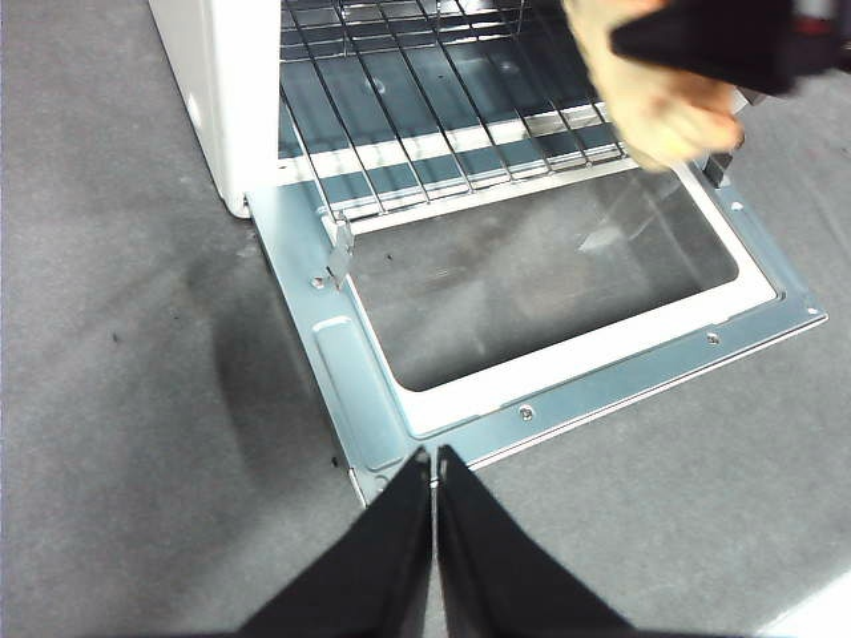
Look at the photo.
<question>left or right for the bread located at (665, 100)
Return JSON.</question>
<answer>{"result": "right"}</answer>
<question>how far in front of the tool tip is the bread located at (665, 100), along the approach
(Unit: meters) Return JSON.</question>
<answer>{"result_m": 0.182}</answer>
